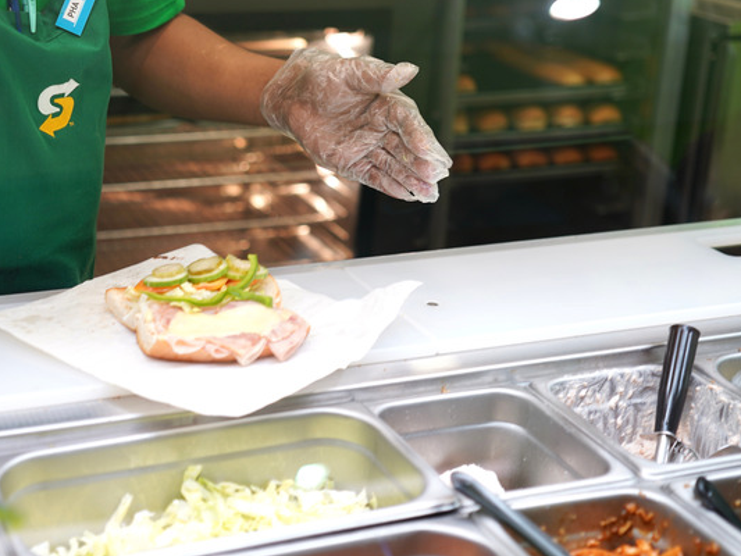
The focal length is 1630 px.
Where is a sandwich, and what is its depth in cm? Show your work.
Location: (209, 312)
Endpoints: (106, 303), (307, 323)
Size in pixels = sqrt((307 - 106)^2 + (323 - 303)^2) = 202 px
Actual size ≈ 15.9 cm
Distance from the camera = focal length * actual size / size in pixels = 1630 * 15.9 / 202 = 128.3 cm
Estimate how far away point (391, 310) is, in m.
1.313
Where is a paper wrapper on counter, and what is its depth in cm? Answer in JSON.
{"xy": [199, 382], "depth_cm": 121.3}
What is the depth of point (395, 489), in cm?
116.8
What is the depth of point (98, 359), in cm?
125.1
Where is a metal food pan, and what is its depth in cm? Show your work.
Location: (498, 438)
Endpoints: (378, 407), (626, 471)
Size in pixels = sqrt((626 - 378)^2 + (471 - 407)^2) = 256 px
Actual size ≈ 19.6 cm
Distance from the camera = focal length * actual size / size in pixels = 1630 * 19.6 / 256 = 124.8 cm
